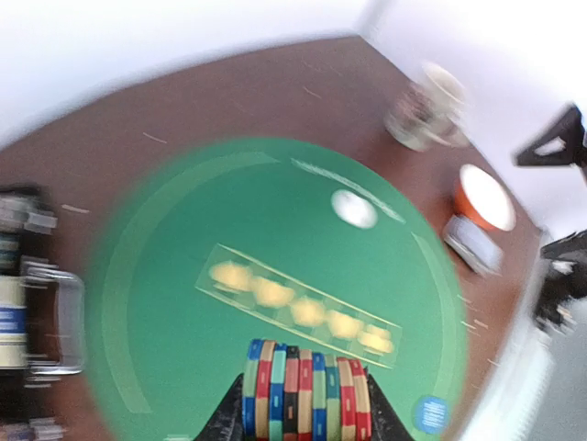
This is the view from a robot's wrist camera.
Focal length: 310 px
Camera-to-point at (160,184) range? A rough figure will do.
0.33 m.
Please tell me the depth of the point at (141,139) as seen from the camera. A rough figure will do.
0.35 m.
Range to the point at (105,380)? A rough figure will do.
0.23 m.
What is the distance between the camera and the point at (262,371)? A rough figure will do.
0.08 m.
